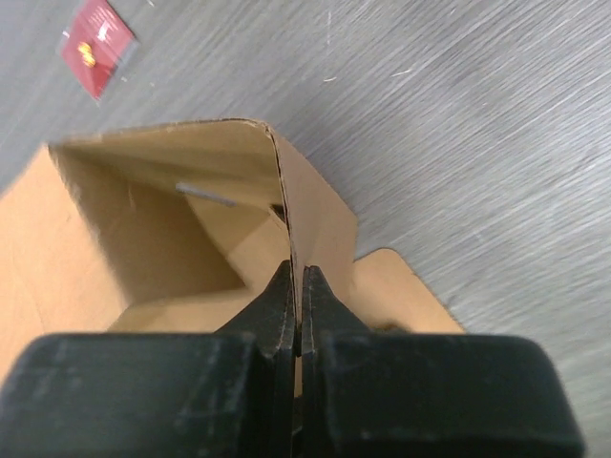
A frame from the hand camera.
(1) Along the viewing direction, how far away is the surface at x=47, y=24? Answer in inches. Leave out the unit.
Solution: 13.1
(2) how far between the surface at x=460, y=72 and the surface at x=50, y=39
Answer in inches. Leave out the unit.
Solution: 13.9
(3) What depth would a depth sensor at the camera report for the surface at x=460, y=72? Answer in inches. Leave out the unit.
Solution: 8.8
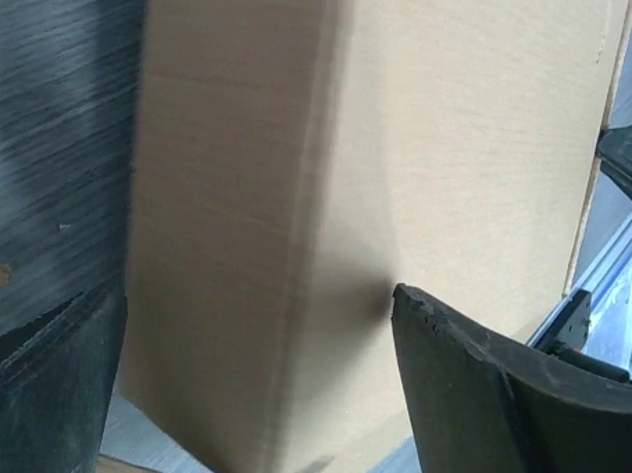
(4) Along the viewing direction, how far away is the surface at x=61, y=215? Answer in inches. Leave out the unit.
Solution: 6.3
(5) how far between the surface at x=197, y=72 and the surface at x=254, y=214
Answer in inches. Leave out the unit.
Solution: 1.4
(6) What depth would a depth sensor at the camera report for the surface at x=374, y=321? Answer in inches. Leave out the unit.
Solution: 6.0
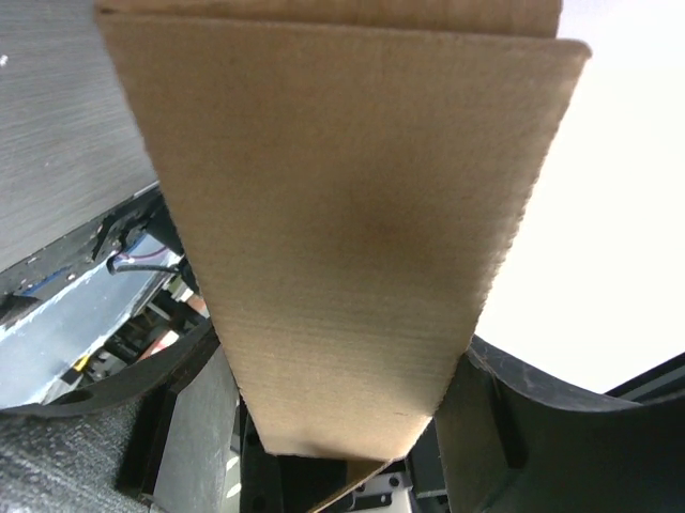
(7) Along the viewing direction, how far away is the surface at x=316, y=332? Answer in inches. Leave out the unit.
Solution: 3.9
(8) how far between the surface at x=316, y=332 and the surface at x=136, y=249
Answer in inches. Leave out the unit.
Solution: 21.3
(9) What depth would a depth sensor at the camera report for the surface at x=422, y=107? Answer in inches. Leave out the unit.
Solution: 2.2
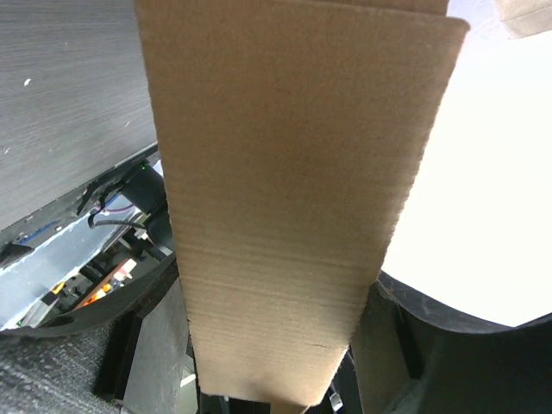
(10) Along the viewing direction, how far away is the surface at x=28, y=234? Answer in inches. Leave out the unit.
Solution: 14.9
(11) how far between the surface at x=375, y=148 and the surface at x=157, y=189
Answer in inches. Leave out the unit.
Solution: 19.4
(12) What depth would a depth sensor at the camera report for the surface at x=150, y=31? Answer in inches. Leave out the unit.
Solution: 2.5
